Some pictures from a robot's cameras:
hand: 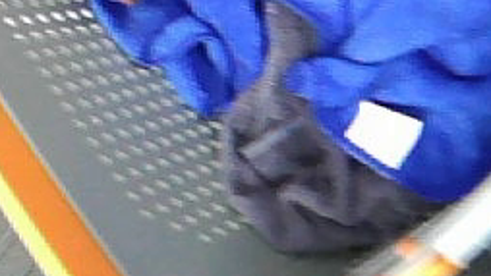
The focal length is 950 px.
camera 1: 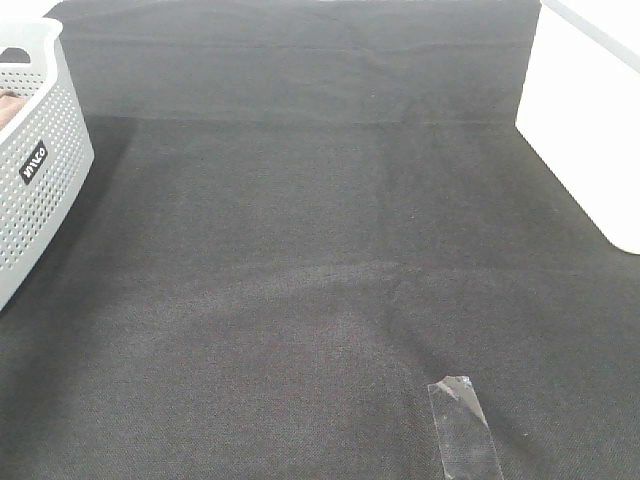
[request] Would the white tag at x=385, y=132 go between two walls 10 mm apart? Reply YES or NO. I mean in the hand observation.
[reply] NO
